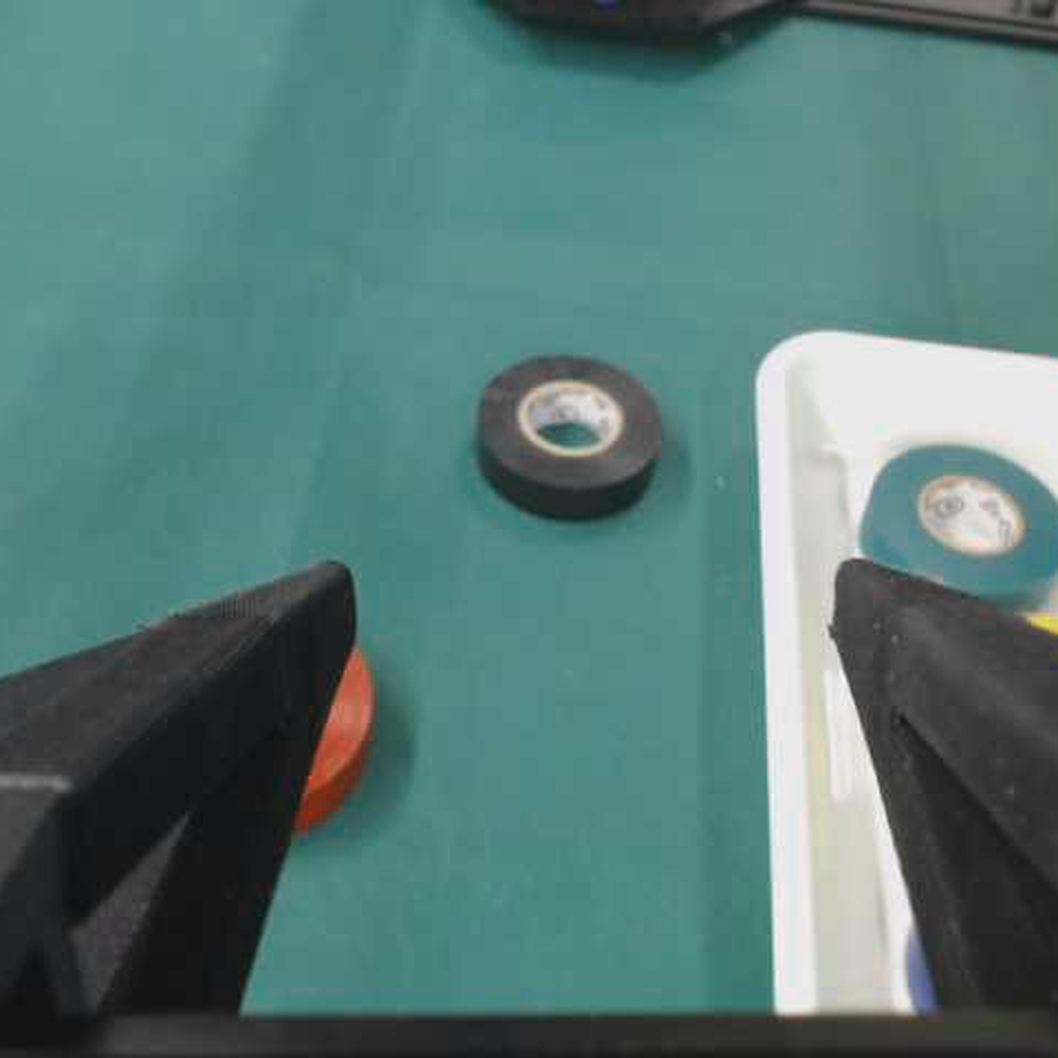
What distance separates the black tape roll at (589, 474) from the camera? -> Around 48.1 cm.
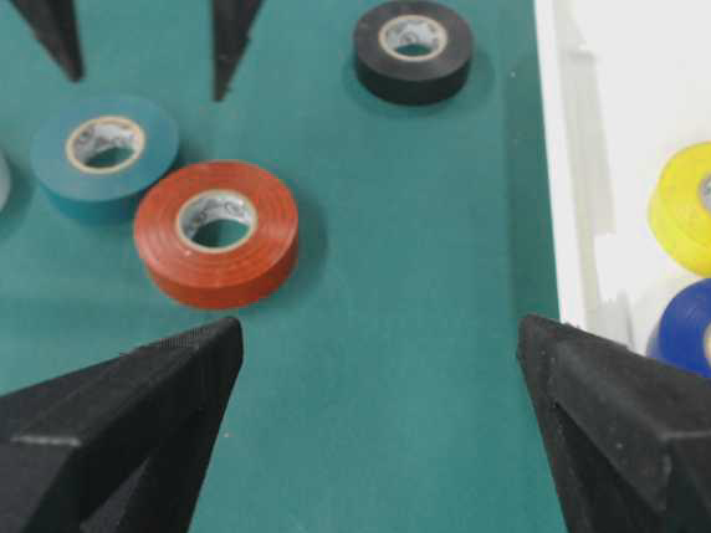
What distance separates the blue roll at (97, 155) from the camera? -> Around 40.2 cm.
